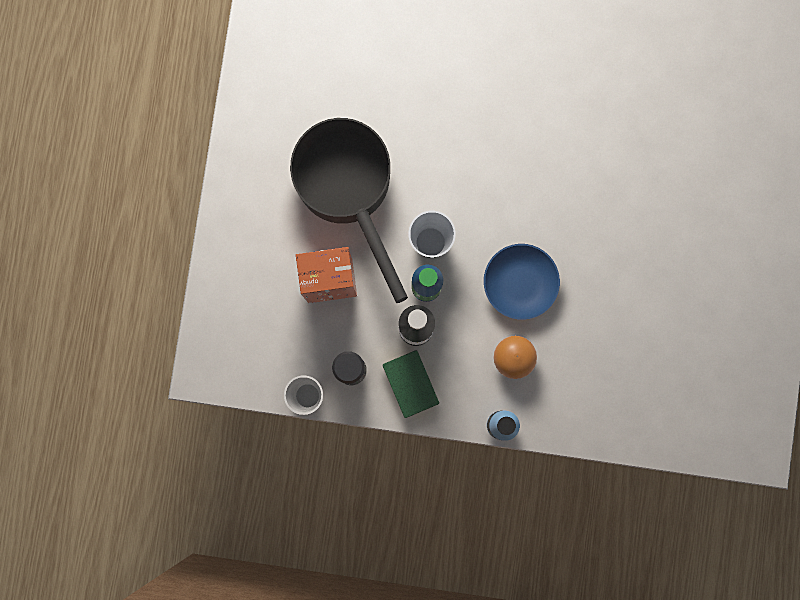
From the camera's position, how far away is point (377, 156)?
2254 mm

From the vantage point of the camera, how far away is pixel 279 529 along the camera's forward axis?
9.325 feet

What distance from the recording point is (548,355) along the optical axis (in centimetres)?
222.6

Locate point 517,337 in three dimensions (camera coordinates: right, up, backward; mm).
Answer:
(200, -64, -2180)

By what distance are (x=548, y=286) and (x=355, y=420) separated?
1.339 ft

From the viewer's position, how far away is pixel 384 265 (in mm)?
2127

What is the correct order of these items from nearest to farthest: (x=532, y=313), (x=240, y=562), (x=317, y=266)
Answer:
(x=317, y=266), (x=532, y=313), (x=240, y=562)

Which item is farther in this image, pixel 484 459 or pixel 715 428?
pixel 484 459

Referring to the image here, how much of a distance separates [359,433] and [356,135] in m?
0.843

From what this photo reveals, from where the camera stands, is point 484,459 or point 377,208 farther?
point 484,459

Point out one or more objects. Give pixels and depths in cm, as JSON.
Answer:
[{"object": "box", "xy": [326, 275], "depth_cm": 206.4}, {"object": "pot", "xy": [346, 181], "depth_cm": 225.0}]

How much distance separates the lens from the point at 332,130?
2235 mm

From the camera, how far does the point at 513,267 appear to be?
2.236 meters

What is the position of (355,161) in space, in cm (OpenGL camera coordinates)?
(-7.8, 24.4, -225.3)

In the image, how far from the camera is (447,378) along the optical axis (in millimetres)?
2223

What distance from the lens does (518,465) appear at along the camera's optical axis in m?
2.853

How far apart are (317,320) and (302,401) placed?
0.470ft

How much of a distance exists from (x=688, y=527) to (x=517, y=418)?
89.6 cm
